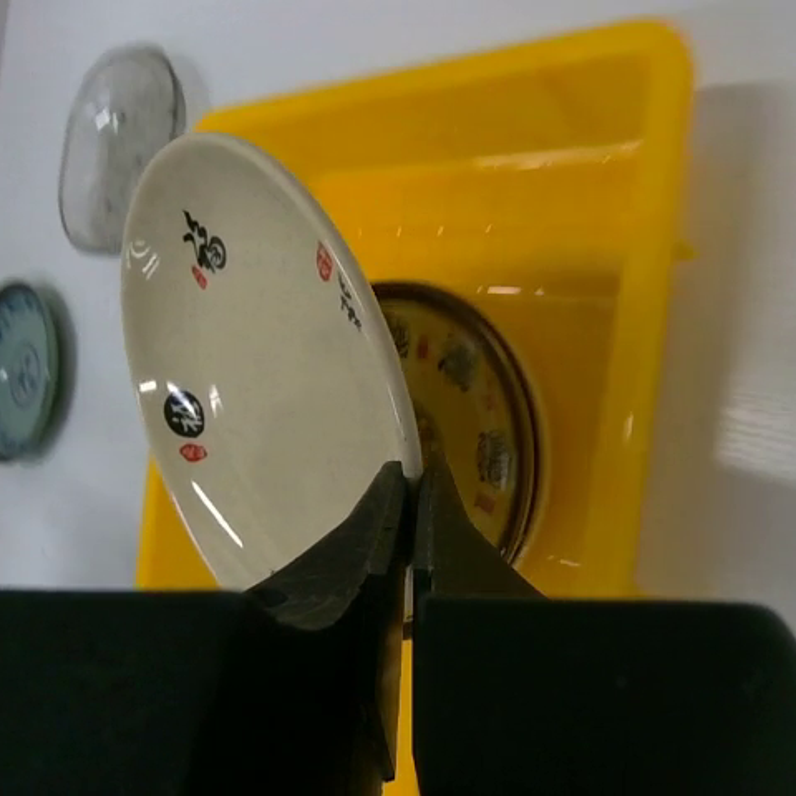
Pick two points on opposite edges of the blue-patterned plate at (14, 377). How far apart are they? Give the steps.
Physical size ≈ 14.9 cm
Edge pixels: (14, 282), (14, 458)
Size in pixels = 458 - 282 = 176 px
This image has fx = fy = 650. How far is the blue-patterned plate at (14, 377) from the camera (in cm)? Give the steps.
Distance = focal length × physical size / size in pixels = 650 × 14.9 / 176 = 55.0 cm
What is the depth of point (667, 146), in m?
0.20
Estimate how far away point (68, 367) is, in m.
0.52
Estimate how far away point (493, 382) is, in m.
0.26
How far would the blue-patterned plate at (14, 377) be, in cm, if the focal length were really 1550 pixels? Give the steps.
Distance = focal length × physical size / size in pixels = 1550 × 14.9 / 176 = 131.2 cm
